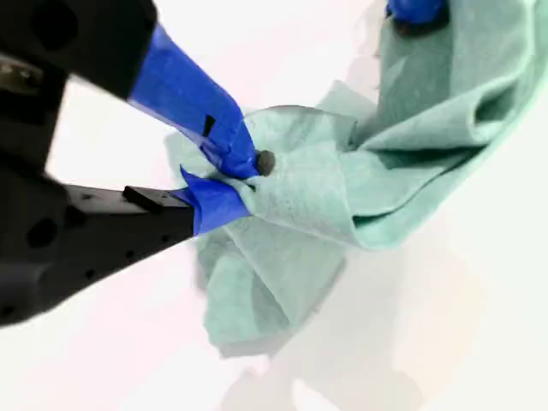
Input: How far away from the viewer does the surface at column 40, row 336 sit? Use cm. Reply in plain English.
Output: Looking through the camera, the surface at column 40, row 336 is about 26.0 cm away.
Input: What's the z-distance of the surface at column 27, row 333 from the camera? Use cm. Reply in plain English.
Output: The surface at column 27, row 333 is at a depth of 26.6 cm.
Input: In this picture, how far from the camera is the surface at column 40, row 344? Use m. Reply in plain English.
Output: The surface at column 40, row 344 lies at roughly 0.256 m from the camera.
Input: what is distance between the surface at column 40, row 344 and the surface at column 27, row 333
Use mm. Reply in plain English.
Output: A string stretched from the surface at column 40, row 344 to the surface at column 27, row 333 would measure 19 mm.
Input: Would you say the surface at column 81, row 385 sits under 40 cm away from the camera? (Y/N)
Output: Y.
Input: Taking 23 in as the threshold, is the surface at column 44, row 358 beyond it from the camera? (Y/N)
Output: N.
